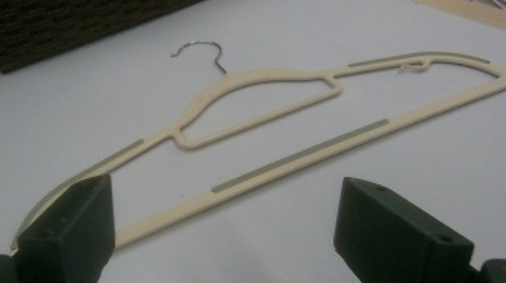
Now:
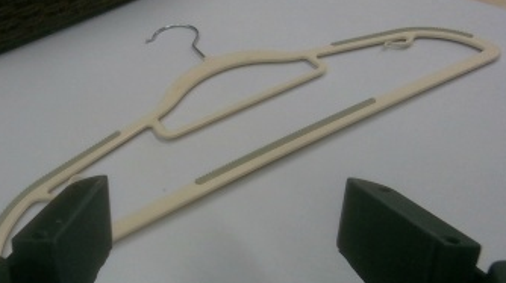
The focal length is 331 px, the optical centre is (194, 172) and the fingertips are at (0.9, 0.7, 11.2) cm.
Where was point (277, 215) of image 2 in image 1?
[288, 225]
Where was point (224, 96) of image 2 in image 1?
[243, 110]
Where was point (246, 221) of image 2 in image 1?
[257, 230]
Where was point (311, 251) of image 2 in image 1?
[317, 261]
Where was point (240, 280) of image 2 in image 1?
out of view
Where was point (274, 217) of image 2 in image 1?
[285, 227]
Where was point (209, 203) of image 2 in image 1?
[223, 211]
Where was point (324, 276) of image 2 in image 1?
out of view
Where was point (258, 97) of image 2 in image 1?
[275, 113]
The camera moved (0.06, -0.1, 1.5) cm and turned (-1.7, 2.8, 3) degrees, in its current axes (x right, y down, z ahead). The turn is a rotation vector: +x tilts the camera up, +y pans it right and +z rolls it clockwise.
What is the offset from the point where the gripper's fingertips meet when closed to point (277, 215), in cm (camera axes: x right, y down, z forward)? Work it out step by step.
Match in image 1: (288, 225)
Lens distortion: small
Corrected for the turn = (288, 225) rotated by (1.7, -2.8, -3) degrees = (273, 210)
Shift in y = 210 - 215 = -5 px, too small to triangulate
Estimated depth ≈ 19.8 cm
Right of the camera = (x - centre x) × depth / focal length = (277 - 194) × 19.8 / 331 = 5.0 cm
Down from the camera = (y - centre y) × depth / focal length = (215 - 172) × 19.8 / 331 = 2.6 cm
From the fingertips = (right, down, depth) - fingertips = (5.0, 2.6, 19.8) - (0.9, 0.7, 11.2) = (4.1, 1.9, 8.6) cm
Between the fingers? no
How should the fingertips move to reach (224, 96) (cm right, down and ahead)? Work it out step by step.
Match in image 1: (243, 110)
Lens distortion: small
Corrected for the turn = (243, 110) rotated by (1.7, -2.8, -3) degrees = (223, 98)
Shift in y = 98 - 96 = 2 px, too small to triangulate
Estimated depth ≈ 27.1 cm
Right of the camera = (x - centre x) × depth / focal length = (224 - 194) × 27.1 / 331 = 2.5 cm
Down from the camera = (y - centre y) × depth / focal length = (96 - 172) × 27.1 / 331 = -6.2 cm
From the fingertips = (right, down, depth) - fingertips = (2.5, -6.2, 27.1) - (0.9, 0.7, 11.2) = (1.6, -6.9, 15.9) cm
Between the fingers? no
